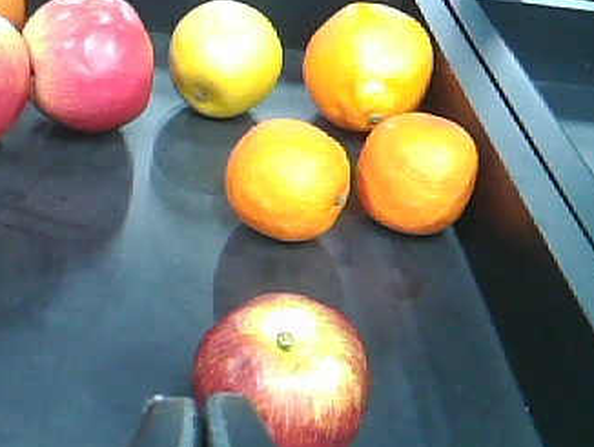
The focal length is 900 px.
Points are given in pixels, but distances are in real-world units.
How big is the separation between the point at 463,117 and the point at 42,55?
0.278 meters

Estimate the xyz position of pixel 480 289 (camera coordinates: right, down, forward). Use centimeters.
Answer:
(11.1, 4.0, 56.5)

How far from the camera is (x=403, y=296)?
0.557 m

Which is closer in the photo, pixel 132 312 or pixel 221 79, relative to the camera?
pixel 132 312

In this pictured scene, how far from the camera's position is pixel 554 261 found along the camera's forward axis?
468 millimetres

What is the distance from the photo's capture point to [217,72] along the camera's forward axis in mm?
630

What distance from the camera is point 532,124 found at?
602mm

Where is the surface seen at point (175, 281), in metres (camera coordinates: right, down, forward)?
(-0.070, 0.034, 0.521)

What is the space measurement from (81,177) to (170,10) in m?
0.262

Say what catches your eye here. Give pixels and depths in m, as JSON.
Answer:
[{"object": "raised tray wall", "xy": [563, 305], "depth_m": 0.455}]

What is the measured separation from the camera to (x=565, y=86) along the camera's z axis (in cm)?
85.0

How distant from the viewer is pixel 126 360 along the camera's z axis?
46.2cm

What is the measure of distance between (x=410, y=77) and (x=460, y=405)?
0.859 ft

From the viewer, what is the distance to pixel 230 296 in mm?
518

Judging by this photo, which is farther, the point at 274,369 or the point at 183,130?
the point at 183,130

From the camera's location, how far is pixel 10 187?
569mm

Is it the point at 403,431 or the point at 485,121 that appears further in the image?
the point at 485,121

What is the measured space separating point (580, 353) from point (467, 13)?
0.398 m
